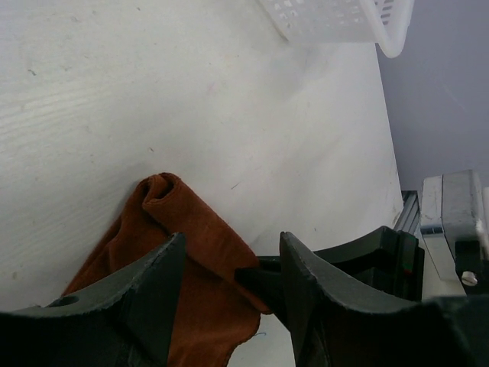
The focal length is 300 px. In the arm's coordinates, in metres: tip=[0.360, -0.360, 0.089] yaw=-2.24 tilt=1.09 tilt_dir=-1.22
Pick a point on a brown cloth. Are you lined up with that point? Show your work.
Brown cloth: pixel (218, 313)
Where the gripper would land, going straight down: (169, 225)
Offset right in the picture: about 0.043 m
Offset up in the picture: about -0.069 m
Picture right, in the arm's axes = (cos(yaw), sin(yaw)) = (cos(-2.24), sin(-2.24)) = (-0.620, -0.784)
Picture up, in the arm's axes = (-sin(yaw), cos(yaw)) = (0.784, -0.620)
Move = offset right * picture right + offset up * picture up = 0.043 * (-0.620, -0.784) + (-0.069) * (0.784, -0.620) = (-0.081, 0.009) m
Goal = tip + move = (0.360, -0.360) + (-0.081, 0.009) = (0.279, -0.351) m
Distance to move = sqrt((-0.081)^2 + 0.009^2) = 0.081 m
Lined up (within 0.02 m)? 0.081 >= 0.02, so no
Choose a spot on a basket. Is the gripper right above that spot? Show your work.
Basket: pixel (304, 21)
Where the gripper would land, going straight down: (169, 225)
Offset right in the picture: about 0.121 m
Offset up in the picture: about 0.174 m
Picture right, in the arm's axes = (cos(yaw), sin(yaw)) = (cos(-2.24), sin(-2.24)) = (-0.620, -0.784)
Picture up, in the arm's axes = (-sin(yaw), cos(yaw)) = (0.784, -0.620)
Move = offset right * picture right + offset up * picture up = 0.121 * (-0.620, -0.784) + 0.174 * (0.784, -0.620) = (0.061, -0.203) m
Goal = tip + move = (0.360, -0.360) + (0.061, -0.203) = (0.421, -0.563) m
Distance to move = sqrt(0.061^2 + (-0.203)^2) = 0.212 m
Lined up (within 0.02 m)? 0.212 >= 0.02, so no
